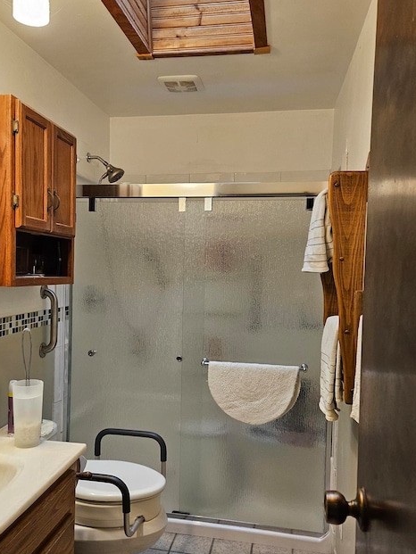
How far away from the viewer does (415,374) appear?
0.50 metres

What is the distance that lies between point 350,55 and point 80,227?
1590 millimetres

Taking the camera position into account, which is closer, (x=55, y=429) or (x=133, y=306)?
(x=55, y=429)

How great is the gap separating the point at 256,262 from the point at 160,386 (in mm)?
868

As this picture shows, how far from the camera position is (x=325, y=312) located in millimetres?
2054

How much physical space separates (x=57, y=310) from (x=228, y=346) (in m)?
0.91

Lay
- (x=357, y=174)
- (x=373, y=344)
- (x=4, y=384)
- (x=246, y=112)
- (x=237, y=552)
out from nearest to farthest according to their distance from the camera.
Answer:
(x=373, y=344) < (x=357, y=174) < (x=4, y=384) < (x=237, y=552) < (x=246, y=112)

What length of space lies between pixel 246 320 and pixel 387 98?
75.7 inches

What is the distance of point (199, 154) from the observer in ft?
10.1

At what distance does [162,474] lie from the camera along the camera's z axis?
2308mm

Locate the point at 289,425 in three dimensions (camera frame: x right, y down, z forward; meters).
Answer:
(0.42, 0.77, 2.52)

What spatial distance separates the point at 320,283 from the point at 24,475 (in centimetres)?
167

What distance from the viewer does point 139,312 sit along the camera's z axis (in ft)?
8.71

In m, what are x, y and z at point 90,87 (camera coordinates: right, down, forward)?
(-0.65, -1.05, 2.64)

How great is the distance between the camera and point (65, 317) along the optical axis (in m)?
2.64

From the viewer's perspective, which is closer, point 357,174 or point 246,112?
point 357,174

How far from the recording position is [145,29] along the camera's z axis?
2012 millimetres

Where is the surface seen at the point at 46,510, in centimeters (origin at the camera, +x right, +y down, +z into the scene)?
(-45, 65, 131)

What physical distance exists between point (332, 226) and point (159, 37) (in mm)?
1163

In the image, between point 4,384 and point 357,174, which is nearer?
point 357,174

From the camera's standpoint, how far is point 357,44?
2078 mm

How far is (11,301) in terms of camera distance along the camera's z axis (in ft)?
6.77

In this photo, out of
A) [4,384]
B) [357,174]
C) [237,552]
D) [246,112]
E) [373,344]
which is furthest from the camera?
[246,112]
